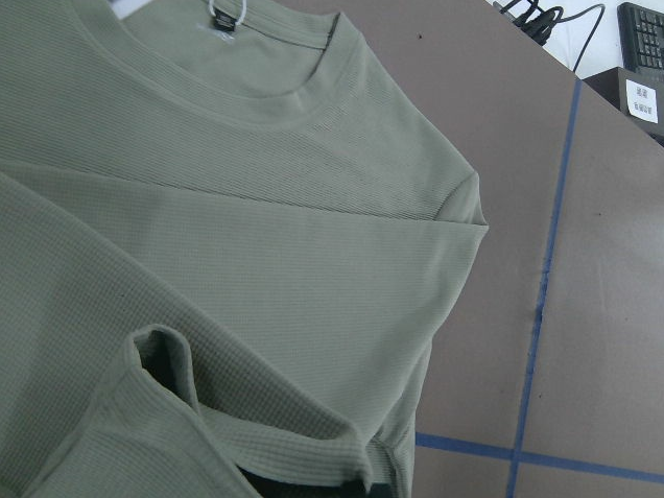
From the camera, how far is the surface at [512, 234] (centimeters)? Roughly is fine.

46 centimeters

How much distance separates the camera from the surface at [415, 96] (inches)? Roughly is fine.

16 inches

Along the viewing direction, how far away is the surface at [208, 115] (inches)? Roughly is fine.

12 inches

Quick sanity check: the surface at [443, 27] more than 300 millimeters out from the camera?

Yes

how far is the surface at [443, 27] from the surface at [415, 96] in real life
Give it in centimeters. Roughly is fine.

8 centimeters

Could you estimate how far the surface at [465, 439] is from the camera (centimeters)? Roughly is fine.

41 centimeters

